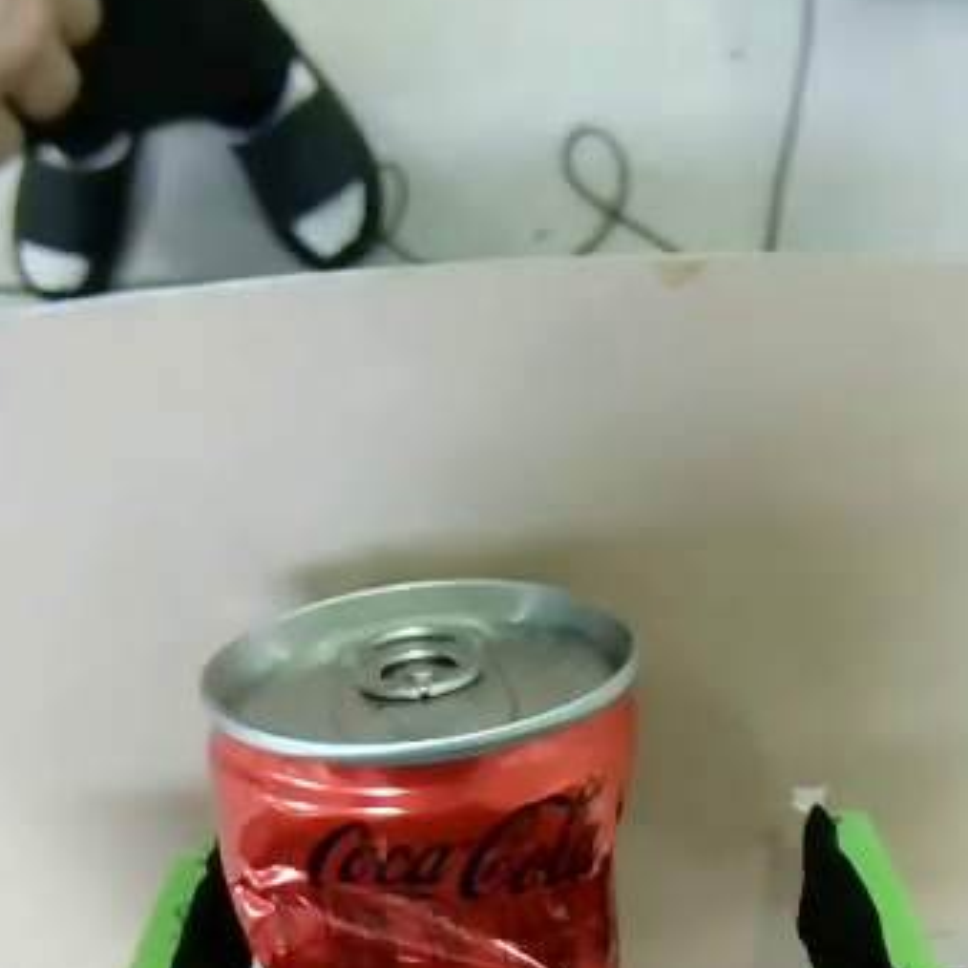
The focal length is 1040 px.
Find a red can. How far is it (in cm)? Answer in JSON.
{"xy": [425, 740], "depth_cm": 10.3}
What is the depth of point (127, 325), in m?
0.133
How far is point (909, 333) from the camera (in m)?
0.130
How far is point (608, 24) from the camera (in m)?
0.795
